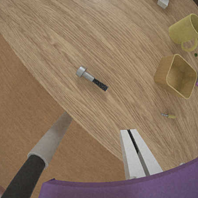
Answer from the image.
nearer the camera? the mug at (x=187, y=31) or the bin at (x=176, y=76)
Answer: the mug
Please estimate how far the plug at (x=169, y=115) lies from the bolt at (x=90, y=77). (in centimeters) No need to be exact.
Answer: 27 cm
please estimate depth for the bolt at (x=90, y=77)
(in centimeters) No need to be exact.
Answer: 26 cm
How far does the plug at (x=169, y=115) lie from the point of view of this shot (centimeters)? No need to be exact.
Answer: 30 cm
What's the camera's distance to the spot at (x=156, y=1) (centimeters)? No need to be exact.
Answer: 24 cm
